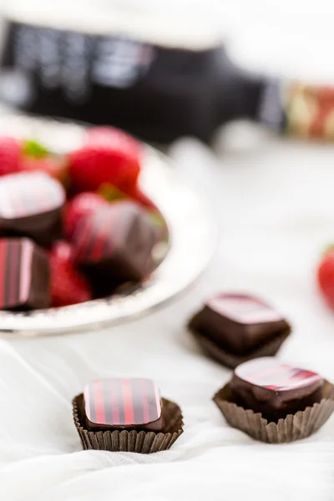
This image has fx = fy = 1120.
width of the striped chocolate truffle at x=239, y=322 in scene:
2.2 cm
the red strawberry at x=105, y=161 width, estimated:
3.2 cm
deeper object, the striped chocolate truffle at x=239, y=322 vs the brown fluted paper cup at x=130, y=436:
The striped chocolate truffle
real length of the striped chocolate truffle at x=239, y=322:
3.6 cm
